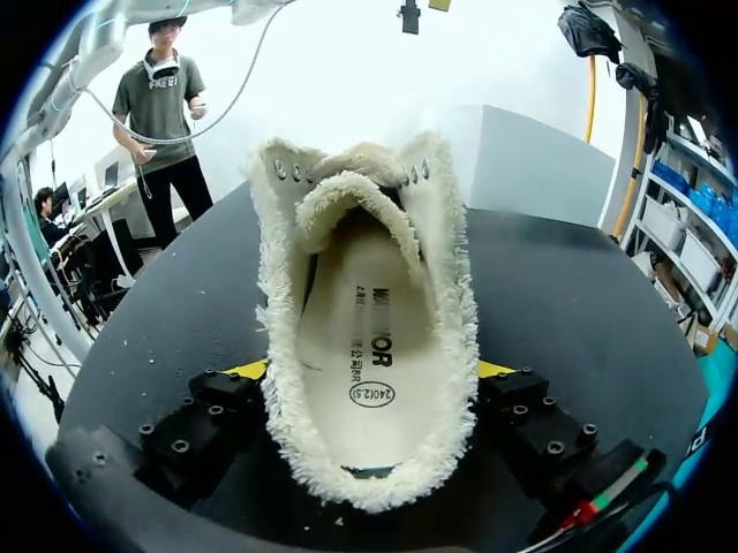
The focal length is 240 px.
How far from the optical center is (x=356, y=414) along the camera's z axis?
0.249 ft

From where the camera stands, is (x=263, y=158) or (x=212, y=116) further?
(x=212, y=116)

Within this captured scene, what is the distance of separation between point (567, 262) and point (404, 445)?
258 millimetres

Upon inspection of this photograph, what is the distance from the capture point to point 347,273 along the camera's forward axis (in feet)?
0.44

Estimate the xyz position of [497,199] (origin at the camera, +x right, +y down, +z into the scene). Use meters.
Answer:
(0.168, -0.099, 0.283)

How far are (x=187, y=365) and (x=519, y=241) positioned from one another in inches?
12.34

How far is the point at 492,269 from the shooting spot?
0.19m

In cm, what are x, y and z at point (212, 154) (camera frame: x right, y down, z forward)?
(-115.0, -86.4, 133.0)

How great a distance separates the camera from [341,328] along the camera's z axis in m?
0.11

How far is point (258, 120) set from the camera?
3.916 ft

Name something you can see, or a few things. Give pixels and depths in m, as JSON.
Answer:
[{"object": "tongue", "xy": [347, 190], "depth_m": 0.099}, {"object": "printed insole", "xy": [359, 324], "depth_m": 0.111}, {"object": "shoe", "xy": [363, 347], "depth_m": 0.101}]

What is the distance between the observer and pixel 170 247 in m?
0.22

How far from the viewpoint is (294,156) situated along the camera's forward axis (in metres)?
0.11

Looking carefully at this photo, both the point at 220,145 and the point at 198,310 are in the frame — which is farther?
the point at 220,145

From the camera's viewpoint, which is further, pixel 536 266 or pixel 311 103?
pixel 311 103

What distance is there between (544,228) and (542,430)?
30.6 centimetres

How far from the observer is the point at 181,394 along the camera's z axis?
0.298 ft

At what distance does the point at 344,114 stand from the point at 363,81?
0.24 m
